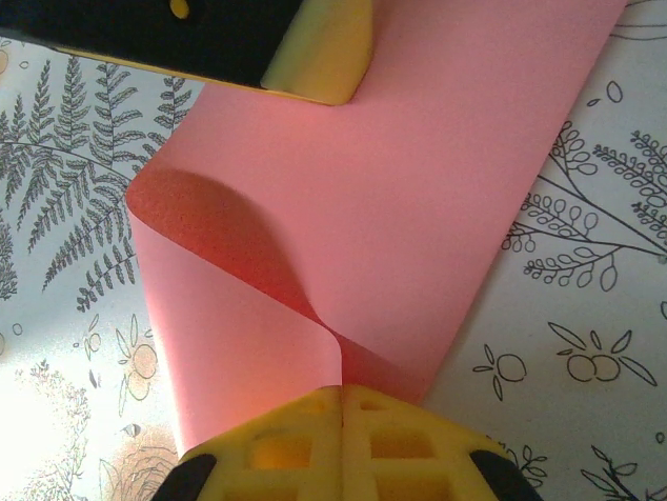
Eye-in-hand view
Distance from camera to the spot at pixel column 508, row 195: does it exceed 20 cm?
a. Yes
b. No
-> b.
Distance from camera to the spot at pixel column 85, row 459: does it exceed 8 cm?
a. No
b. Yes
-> b.
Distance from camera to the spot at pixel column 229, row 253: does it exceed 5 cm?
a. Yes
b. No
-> a.
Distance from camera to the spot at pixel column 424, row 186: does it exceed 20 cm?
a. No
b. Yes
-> a.
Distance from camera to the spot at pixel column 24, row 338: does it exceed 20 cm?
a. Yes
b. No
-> b.
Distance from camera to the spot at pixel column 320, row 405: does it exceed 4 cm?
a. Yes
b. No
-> a.
